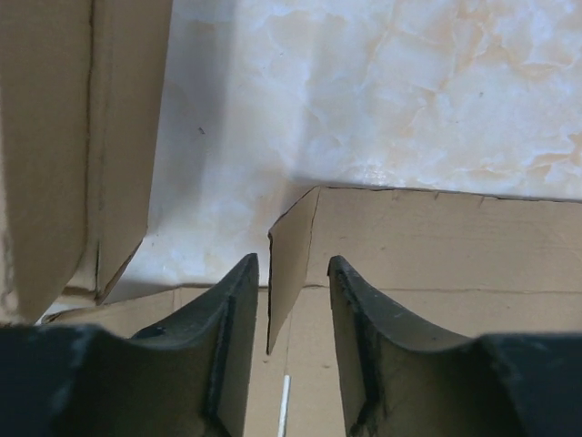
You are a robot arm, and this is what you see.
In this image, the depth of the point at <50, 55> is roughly 8 centimetres.
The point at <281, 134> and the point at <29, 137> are 11 centimetres apart.
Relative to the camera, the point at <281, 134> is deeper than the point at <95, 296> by 5 centimetres.
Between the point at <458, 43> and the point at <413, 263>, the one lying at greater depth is the point at <413, 263>.
